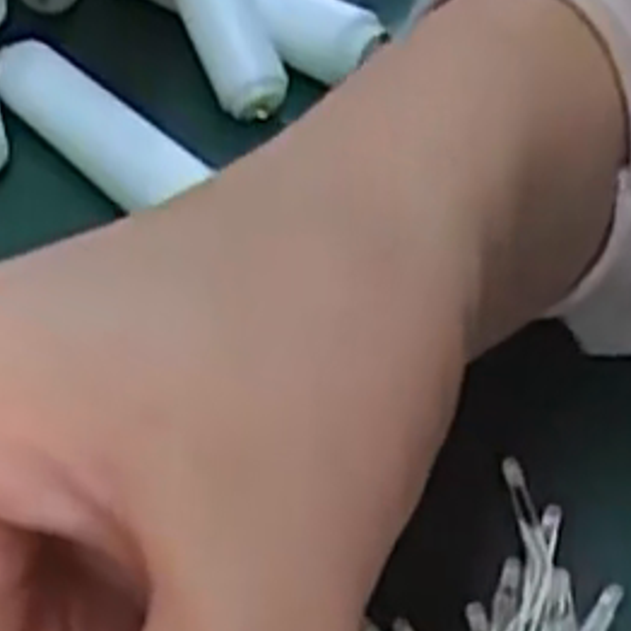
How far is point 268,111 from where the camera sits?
34.7 cm

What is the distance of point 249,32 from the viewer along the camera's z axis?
348 millimetres

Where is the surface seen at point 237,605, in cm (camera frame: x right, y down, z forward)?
(-0.8, 2.9, 13.7)

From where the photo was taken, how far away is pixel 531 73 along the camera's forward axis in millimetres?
223

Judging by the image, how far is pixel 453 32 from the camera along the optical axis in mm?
228

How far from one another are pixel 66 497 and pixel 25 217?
191mm

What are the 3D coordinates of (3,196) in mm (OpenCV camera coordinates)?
(-73, -27, 332)

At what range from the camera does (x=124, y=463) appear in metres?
0.145

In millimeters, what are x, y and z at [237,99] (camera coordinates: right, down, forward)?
(-19, -52, 346)

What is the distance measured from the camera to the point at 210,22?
0.345 metres

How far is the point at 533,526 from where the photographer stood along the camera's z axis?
0.256 meters

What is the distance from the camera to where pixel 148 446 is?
0.146 meters

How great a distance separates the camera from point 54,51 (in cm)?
34.0
